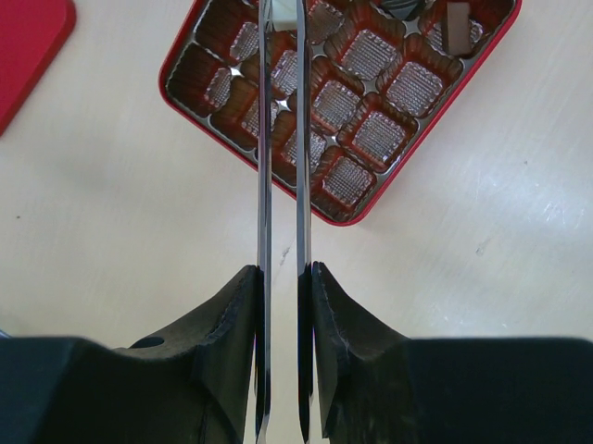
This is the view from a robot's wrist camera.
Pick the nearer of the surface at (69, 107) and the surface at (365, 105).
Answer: Going with the surface at (365, 105).
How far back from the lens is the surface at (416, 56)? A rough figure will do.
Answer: Its depth is about 26 centimeters.
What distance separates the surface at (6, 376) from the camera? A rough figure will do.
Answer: It's about 3 centimeters away.
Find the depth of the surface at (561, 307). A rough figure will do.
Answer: Close to 28 centimeters.
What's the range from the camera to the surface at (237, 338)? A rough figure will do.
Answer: 9 centimeters.
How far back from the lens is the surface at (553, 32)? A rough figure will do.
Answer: It's about 25 centimeters away.
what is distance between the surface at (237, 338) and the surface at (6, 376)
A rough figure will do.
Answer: About 6 centimeters, straight-line.
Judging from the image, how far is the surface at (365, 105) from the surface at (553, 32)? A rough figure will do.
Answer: My estimate is 14 centimeters.
